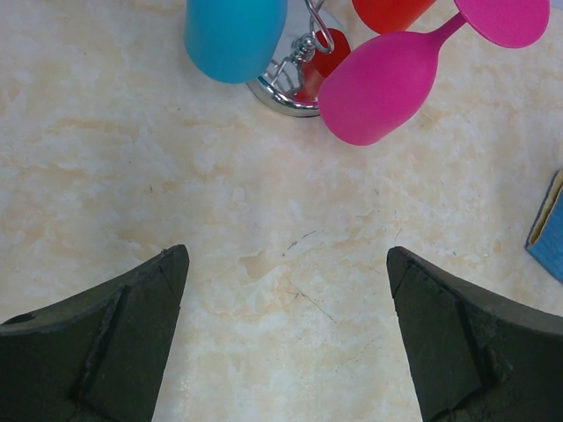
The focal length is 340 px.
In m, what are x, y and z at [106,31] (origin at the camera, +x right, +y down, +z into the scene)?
(-0.187, -0.187, 0.352)

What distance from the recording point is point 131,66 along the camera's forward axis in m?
0.356

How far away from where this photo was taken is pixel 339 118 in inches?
12.38

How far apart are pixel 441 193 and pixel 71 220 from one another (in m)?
0.438

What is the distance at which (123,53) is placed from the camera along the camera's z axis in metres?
0.356

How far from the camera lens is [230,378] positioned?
34.9cm

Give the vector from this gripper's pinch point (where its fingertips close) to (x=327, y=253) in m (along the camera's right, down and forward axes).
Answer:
(0.047, 0.030, 0.251)

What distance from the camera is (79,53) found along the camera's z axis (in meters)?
0.342

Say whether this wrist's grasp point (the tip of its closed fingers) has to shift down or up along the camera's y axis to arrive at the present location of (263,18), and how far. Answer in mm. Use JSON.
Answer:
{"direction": "up", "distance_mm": 159}

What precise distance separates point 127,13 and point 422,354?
0.418m

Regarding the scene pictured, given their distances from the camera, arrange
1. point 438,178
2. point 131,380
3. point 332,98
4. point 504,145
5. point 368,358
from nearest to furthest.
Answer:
point 131,380 < point 332,98 < point 368,358 < point 438,178 < point 504,145

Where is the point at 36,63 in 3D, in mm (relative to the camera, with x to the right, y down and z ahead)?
(-241, -143, 328)

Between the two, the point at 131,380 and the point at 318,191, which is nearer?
the point at 131,380

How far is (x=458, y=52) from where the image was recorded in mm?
509

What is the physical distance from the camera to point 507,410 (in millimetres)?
72

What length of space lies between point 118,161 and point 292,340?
10.27 inches

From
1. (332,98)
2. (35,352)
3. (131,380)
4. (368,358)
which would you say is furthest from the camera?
(368,358)

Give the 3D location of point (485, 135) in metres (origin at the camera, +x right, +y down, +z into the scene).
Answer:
(0.295, -0.112, 0.504)

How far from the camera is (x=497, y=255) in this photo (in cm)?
48.1

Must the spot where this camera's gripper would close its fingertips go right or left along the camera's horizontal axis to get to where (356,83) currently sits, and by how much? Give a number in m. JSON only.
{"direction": "right", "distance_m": 0.057}

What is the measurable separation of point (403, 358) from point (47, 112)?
0.469 meters

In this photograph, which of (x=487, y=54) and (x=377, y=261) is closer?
(x=377, y=261)

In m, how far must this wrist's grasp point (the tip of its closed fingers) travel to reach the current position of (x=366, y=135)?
0.204

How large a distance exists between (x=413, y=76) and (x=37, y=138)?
1.108 feet

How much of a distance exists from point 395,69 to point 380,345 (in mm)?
308

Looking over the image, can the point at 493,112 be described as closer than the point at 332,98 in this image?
No

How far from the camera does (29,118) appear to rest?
0.321 meters
